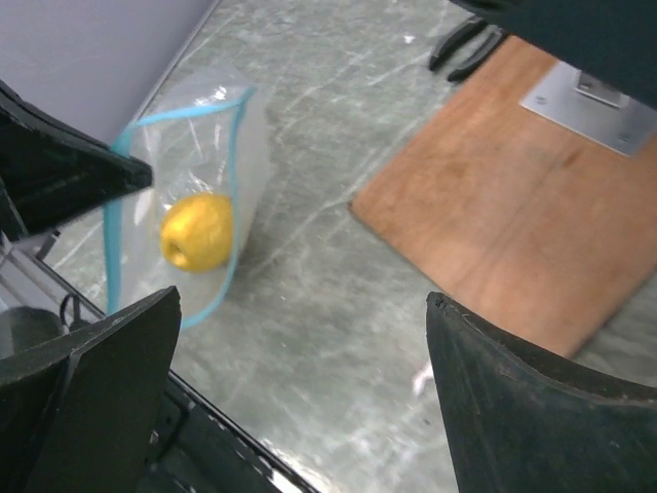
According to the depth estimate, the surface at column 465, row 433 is 108 mm from the camera.
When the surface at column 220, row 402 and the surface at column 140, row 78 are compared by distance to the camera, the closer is the surface at column 220, row 402.
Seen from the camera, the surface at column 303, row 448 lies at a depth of 367 mm.
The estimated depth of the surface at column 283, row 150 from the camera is 497 mm.
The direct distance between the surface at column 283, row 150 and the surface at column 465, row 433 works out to 426 mm.
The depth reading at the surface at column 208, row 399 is 415 mm.
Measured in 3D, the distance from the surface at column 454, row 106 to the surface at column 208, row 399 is 360 mm.
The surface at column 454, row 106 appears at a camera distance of 424 mm.
